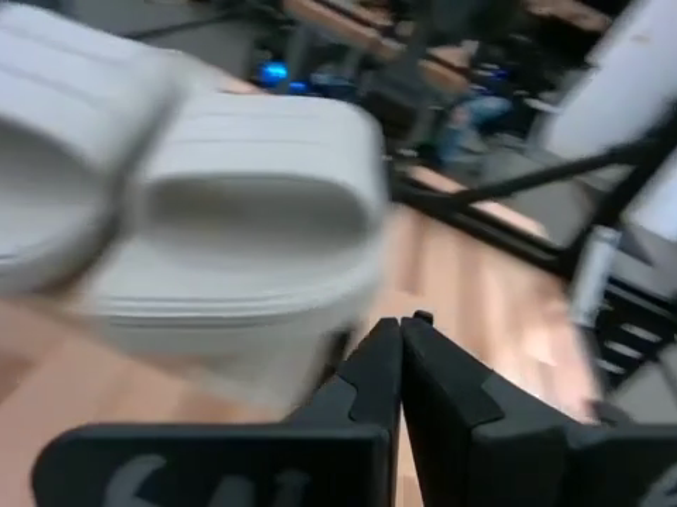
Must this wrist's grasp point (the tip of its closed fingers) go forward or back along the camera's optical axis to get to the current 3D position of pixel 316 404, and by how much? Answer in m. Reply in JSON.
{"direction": "back", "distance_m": 0.045}

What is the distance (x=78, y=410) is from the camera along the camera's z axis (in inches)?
11.88

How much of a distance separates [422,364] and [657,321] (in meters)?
0.860

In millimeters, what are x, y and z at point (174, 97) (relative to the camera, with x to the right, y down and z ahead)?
(-80, -77, 228)

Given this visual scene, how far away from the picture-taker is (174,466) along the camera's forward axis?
0.112 ft

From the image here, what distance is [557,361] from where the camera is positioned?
56.3cm

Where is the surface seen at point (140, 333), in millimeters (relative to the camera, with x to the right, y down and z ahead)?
(-69, 28, 162)

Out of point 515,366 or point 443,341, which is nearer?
point 443,341

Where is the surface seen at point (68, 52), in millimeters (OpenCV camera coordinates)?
(-125, -93, 218)

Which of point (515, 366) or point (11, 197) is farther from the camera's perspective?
point (515, 366)

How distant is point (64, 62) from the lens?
8.32 inches

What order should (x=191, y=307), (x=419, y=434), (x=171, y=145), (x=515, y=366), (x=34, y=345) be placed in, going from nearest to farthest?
(x=419, y=434) < (x=191, y=307) < (x=171, y=145) < (x=34, y=345) < (x=515, y=366)

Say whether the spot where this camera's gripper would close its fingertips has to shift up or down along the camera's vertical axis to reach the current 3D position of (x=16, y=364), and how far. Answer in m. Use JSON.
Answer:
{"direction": "down", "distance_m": 0.054}

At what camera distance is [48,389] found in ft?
1.004

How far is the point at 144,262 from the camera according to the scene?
175 mm

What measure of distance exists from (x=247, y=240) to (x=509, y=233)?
2.272ft

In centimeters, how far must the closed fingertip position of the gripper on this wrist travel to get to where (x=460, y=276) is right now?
55.5

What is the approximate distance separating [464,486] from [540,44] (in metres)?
0.297

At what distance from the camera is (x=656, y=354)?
0.773 meters

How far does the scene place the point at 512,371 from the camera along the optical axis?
511 millimetres

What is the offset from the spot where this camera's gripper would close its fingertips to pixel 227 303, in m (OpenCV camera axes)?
(-0.055, -0.002, 0.058)

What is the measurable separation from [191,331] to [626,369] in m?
0.875

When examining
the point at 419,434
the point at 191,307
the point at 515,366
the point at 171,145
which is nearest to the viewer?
the point at 419,434

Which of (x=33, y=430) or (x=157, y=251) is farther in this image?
(x=33, y=430)

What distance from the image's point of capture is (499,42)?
0.917 feet

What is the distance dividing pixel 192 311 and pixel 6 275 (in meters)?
0.065
